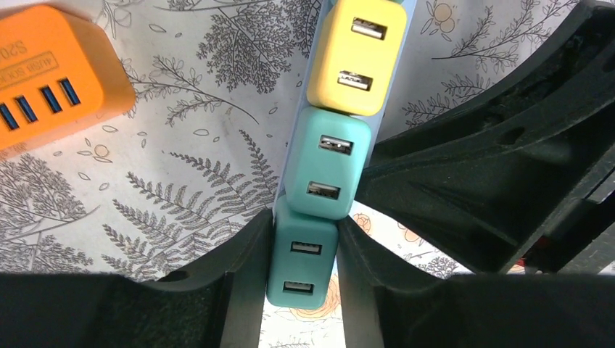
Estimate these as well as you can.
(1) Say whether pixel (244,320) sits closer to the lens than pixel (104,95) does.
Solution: yep
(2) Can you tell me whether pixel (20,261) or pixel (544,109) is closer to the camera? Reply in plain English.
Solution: Between pixel (20,261) and pixel (544,109), the lens is nearest to pixel (544,109).
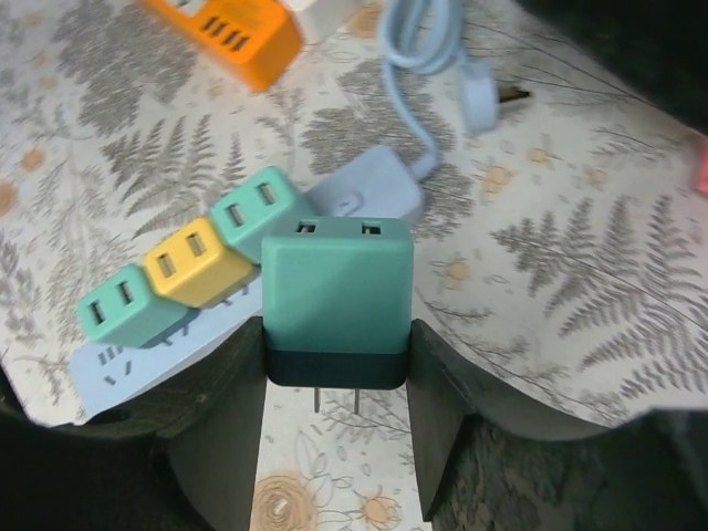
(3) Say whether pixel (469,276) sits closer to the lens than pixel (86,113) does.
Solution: yep
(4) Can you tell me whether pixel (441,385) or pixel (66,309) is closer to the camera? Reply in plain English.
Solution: Between pixel (441,385) and pixel (66,309), the lens is nearest to pixel (441,385).
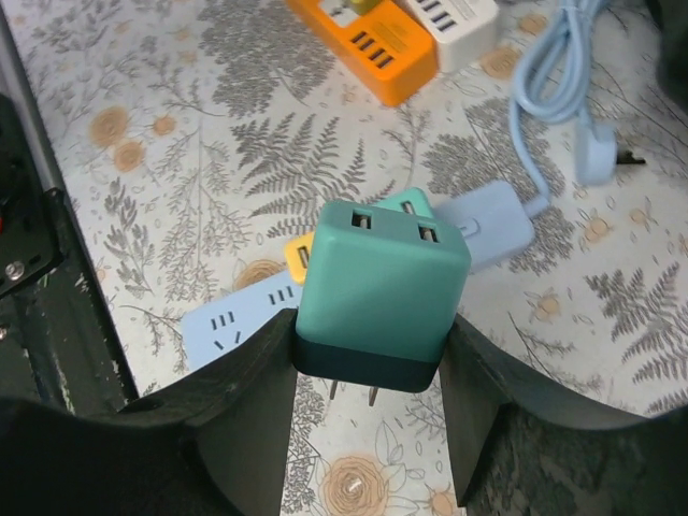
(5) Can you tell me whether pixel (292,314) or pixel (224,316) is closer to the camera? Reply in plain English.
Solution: Between pixel (292,314) and pixel (224,316), the lens is nearest to pixel (292,314).
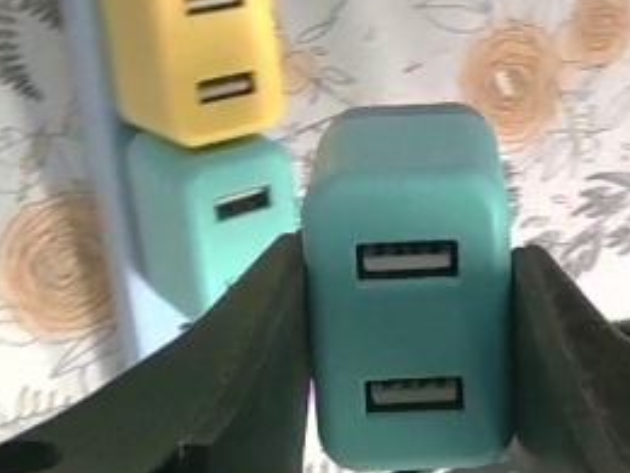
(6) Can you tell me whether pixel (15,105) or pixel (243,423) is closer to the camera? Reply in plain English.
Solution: Between pixel (15,105) and pixel (243,423), the lens is nearest to pixel (243,423).
